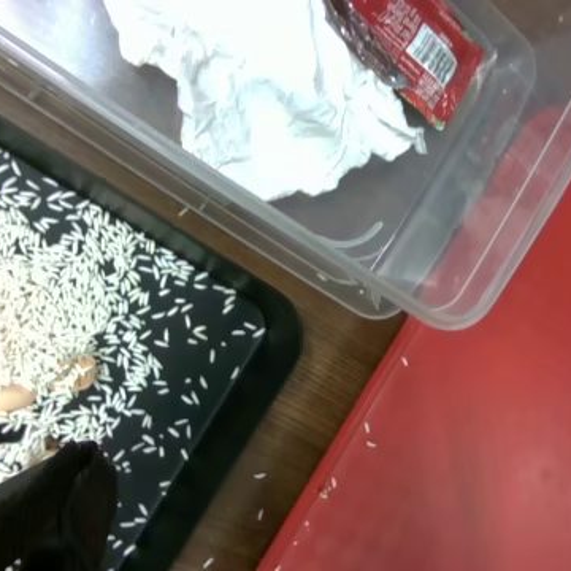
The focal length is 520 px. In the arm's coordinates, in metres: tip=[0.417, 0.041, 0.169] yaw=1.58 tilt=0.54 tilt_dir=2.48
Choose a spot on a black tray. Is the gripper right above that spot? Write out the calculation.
Black tray: at (256, 357)
Going straight down, the gripper lands at: (236, 339)
Gap right in the picture: about 0.010 m
Gap up in the picture: about -0.010 m
Picture right, in the arm's axes = (cos(yaw), sin(yaw)) = (cos(1.58), sin(1.58)) = (-0.009, 1.000)
Picture up, in the arm's axes = (-sin(yaw), cos(yaw)) = (-1.000, -0.009)
Move = gap right * picture right + gap up * picture up = 0.010 * (-0.009, 1.000) + (-0.010) * (-1.000, -0.009) = (0.010, 0.010) m
New position = tip + move = (0.417, 0.041) + (0.010, 0.010) = (0.427, 0.051) m
Distance to move = sqrt(0.010^2 + 0.010^2) = 0.014 m
Lined up (within 0.02 m)? 0.014 < 0.02, so yes
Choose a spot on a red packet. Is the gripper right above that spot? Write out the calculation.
Red packet: at (417, 30)
Going straight down, the gripper lands at: (236, 339)
Gap right in the picture: about 0.087 m
Gap up in the picture: about 0.159 m
Picture right, in the arm's axes = (cos(yaw), sin(yaw)) = (cos(1.58), sin(1.58)) = (-0.009, 1.000)
Picture up, in the arm's axes = (-sin(yaw), cos(yaw)) = (-1.000, -0.009)
Move = gap right * picture right + gap up * picture up = 0.087 * (-0.009, 1.000) + 0.159 * (-1.000, -0.009) = (-0.160, 0.086) m
New position = tip + move = (0.417, 0.041) + (-0.160, 0.086) = (0.257, 0.127) m
Distance to move = sqrt((-0.160)^2 + 0.086^2) = 0.182 m
Lined up (within 0.02 m)? 0.182 >= 0.02, so no
